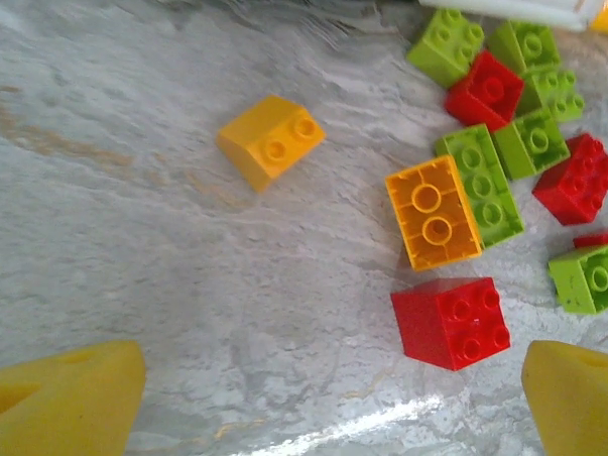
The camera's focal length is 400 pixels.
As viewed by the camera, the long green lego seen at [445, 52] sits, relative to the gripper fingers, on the right.
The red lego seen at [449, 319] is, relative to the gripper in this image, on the right.
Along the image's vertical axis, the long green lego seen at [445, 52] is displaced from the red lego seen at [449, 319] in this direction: up.
